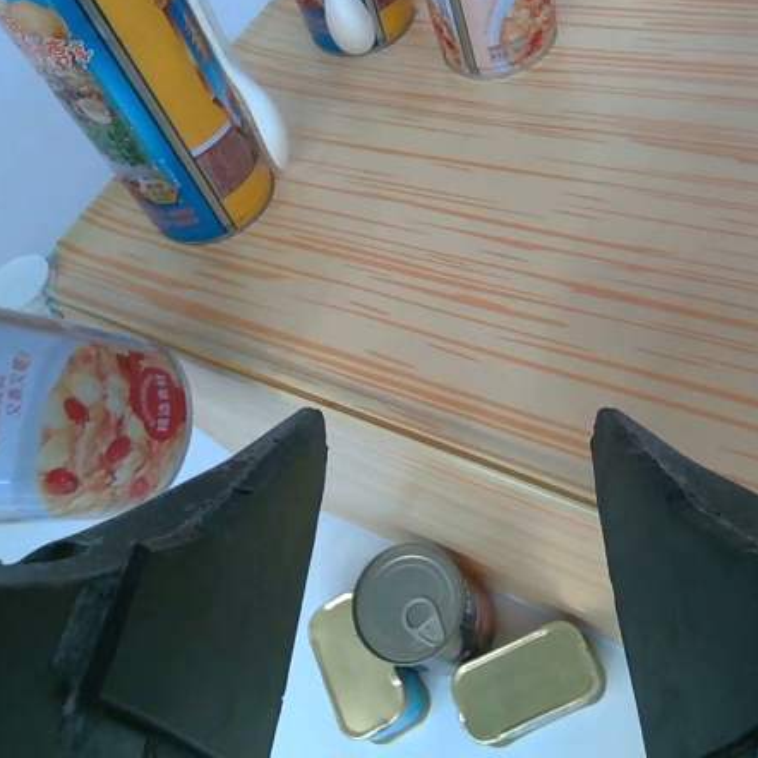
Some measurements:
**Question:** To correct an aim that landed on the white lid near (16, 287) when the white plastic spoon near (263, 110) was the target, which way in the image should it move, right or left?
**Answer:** Right

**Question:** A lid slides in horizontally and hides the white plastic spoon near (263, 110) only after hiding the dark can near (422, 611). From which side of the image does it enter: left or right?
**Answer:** Right

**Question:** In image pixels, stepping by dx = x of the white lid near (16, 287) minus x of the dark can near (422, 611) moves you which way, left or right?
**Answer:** Left

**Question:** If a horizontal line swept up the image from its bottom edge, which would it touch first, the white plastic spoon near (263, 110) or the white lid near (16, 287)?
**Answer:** The white lid

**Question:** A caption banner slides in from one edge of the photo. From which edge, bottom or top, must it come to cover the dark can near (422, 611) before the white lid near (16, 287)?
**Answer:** Bottom

